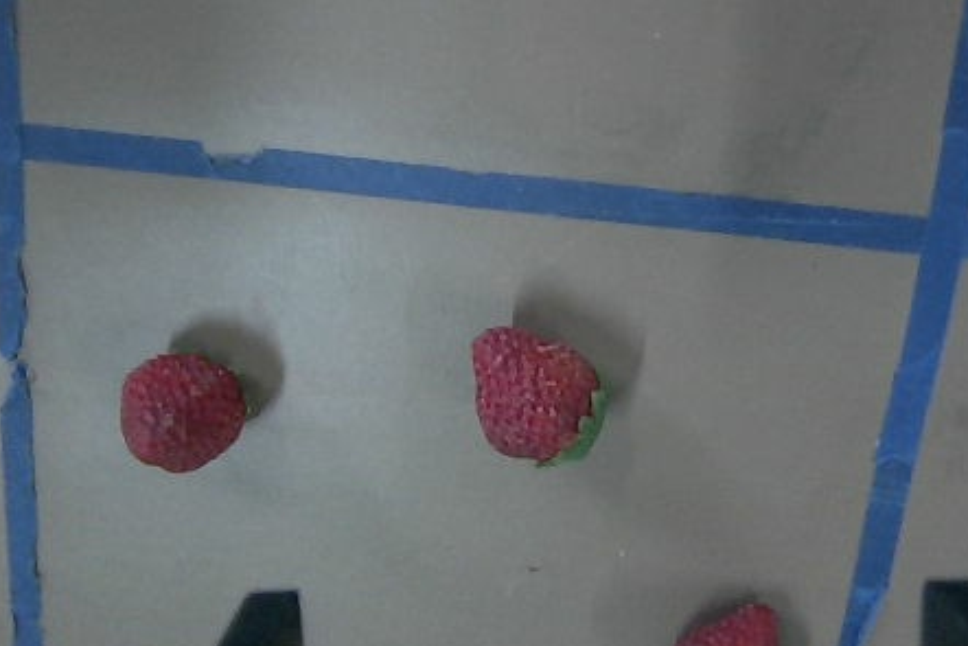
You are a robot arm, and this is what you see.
whats the distance gripper tips -> the strawberry at 537,388
Answer in centimeters.
8.6 cm
